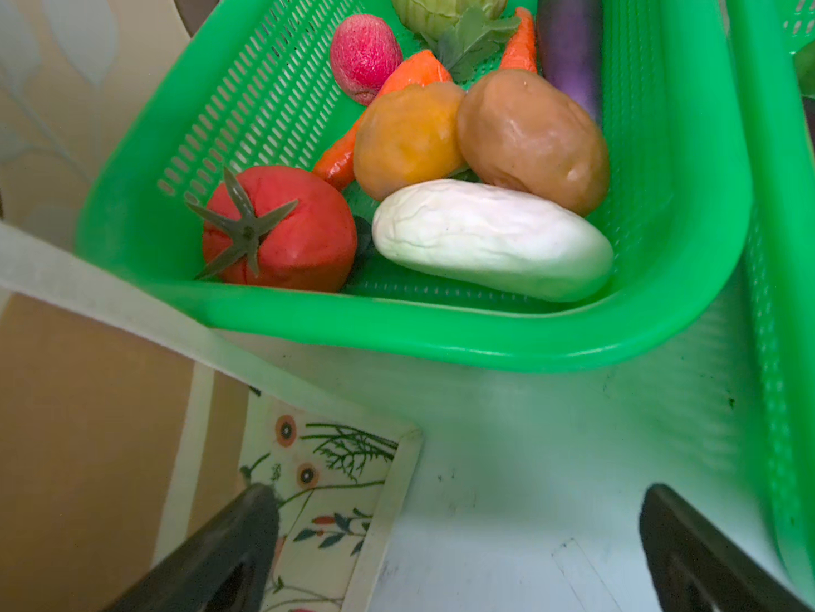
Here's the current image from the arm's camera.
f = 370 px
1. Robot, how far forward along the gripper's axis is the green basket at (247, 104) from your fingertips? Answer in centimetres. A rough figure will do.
20 cm.
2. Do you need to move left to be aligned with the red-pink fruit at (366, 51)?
Yes.
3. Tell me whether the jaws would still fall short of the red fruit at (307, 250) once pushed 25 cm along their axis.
No.
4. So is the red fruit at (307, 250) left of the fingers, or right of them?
Left.
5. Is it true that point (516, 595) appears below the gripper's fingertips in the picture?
Yes.
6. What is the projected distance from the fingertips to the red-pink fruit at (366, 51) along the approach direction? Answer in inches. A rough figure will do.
10 in.
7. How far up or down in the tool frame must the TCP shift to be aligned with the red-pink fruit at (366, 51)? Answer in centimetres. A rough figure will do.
Up 11 cm.
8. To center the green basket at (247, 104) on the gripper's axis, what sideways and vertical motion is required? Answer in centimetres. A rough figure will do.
Left 13 cm, then up 8 cm.
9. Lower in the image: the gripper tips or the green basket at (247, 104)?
The gripper tips.
